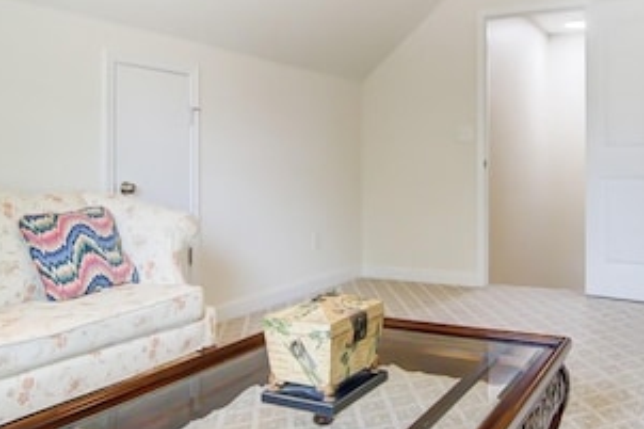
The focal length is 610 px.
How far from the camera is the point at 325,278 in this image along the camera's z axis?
481 cm

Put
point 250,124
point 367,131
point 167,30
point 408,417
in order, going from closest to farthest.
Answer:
point 408,417 < point 167,30 < point 250,124 < point 367,131

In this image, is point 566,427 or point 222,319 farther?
point 222,319

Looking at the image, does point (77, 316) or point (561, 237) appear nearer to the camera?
point (77, 316)

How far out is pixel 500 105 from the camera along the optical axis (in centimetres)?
556

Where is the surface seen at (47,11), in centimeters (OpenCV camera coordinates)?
(-126, -96, 297)

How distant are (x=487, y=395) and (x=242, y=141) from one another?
2.73 metres

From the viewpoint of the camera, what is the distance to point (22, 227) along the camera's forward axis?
103 inches

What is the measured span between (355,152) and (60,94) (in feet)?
8.49

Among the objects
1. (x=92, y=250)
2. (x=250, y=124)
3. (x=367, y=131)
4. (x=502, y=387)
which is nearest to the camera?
(x=502, y=387)

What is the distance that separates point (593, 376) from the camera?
2.68 meters

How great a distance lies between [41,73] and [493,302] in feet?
9.90

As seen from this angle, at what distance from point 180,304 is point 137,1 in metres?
1.59

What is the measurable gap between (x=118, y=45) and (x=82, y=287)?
1321mm

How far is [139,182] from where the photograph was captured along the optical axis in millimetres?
3410

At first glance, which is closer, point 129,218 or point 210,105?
point 129,218

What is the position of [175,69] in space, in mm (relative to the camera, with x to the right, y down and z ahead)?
(-814, -836, 3561)

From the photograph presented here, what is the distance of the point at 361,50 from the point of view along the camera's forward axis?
4.67m

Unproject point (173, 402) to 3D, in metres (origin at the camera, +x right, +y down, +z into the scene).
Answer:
(-0.34, 0.44, 1.58)

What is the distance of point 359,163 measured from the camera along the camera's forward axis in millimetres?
5205

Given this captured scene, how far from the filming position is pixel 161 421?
1.52 meters

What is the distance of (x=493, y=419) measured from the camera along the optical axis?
4.08 feet

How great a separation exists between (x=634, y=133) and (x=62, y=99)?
3498 mm
